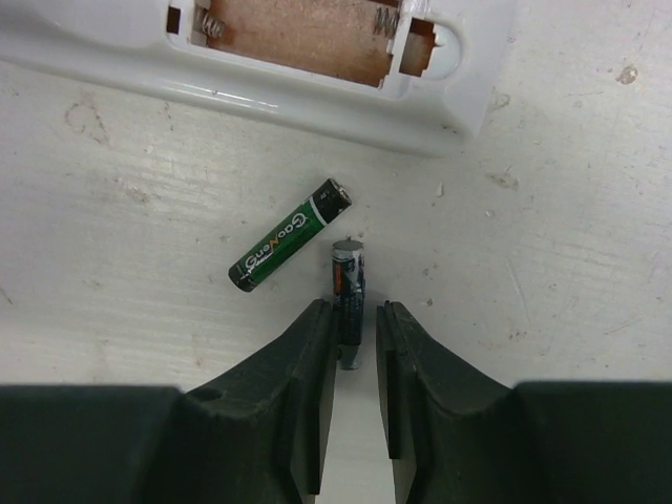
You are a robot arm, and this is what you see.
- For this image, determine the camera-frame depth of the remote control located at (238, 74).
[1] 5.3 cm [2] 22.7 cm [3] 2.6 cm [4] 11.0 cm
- [4] 11.0 cm
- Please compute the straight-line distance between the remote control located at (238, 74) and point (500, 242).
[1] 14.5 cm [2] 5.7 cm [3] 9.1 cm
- [3] 9.1 cm
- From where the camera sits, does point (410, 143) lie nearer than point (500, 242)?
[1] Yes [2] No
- [1] Yes
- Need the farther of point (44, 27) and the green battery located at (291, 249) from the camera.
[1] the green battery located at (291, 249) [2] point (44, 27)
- [1] the green battery located at (291, 249)
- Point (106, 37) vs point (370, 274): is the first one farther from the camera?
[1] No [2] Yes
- [1] No
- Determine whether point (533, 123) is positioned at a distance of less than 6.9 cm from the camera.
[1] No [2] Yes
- [1] No
